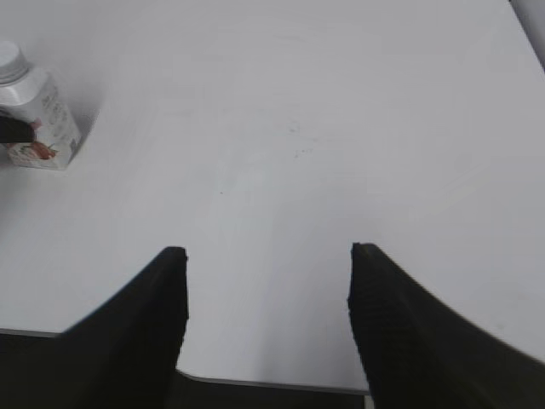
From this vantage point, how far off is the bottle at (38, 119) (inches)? 15.5 in
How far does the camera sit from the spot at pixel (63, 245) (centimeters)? 39.4 cm
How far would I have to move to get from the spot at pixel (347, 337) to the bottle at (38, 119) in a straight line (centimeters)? 34.1 cm
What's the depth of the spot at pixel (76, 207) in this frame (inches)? 16.6 in
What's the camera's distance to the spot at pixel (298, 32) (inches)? 23.7 in
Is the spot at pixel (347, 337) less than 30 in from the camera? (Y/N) Y
